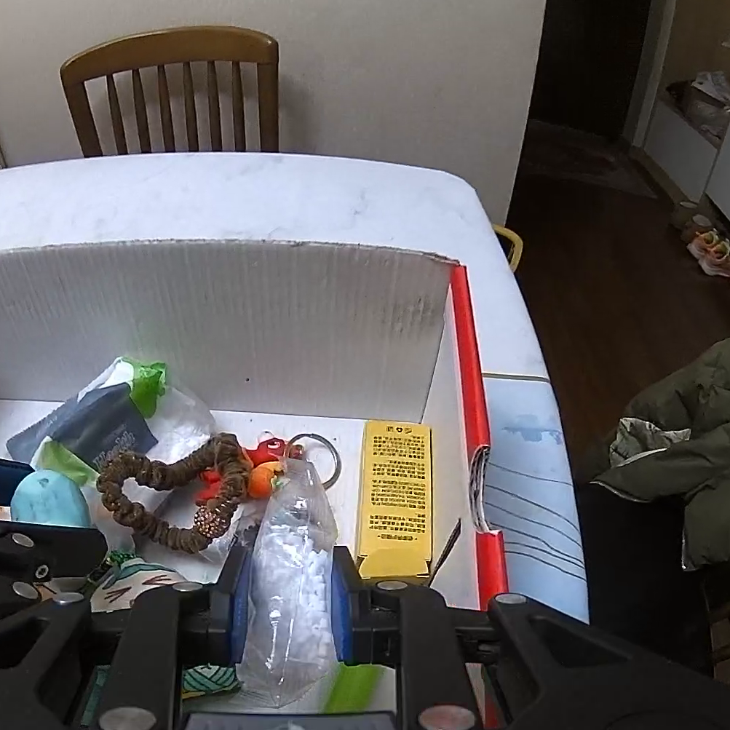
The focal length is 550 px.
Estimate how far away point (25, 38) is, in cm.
89.0
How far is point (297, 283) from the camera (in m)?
0.230
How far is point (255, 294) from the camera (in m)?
0.237
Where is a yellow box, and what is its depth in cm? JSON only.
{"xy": [396, 449], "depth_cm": 24.5}
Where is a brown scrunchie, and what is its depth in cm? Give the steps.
Pixel: (222, 453)
Edges: (108, 511), (246, 486)
Span in pixels = √((246 − 108)² + (511 − 486)²) = 140 px
Real span ≈ 6.1 cm
Distance = focal length × real span ÷ span in pixels = 550 × 6.1 ÷ 140 = 24.0 cm
